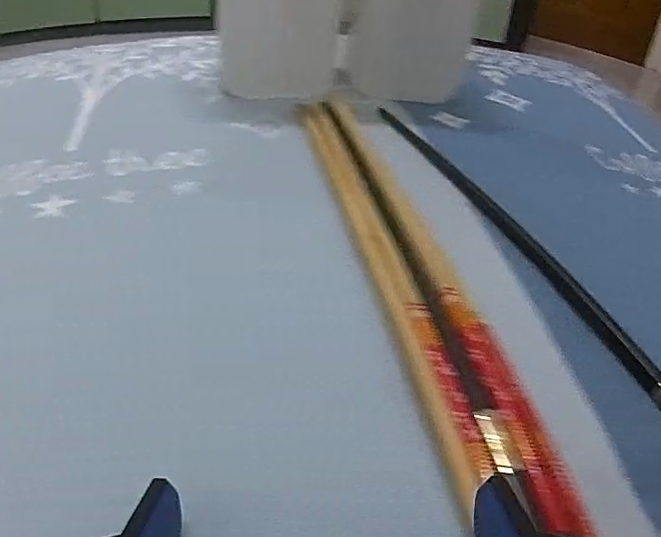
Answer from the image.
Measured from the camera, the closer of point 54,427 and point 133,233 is point 54,427.
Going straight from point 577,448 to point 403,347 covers 62 mm.
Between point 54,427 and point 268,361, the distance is 65 mm.
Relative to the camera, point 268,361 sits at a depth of 161 mm.
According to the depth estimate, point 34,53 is 1764 mm from the camera.
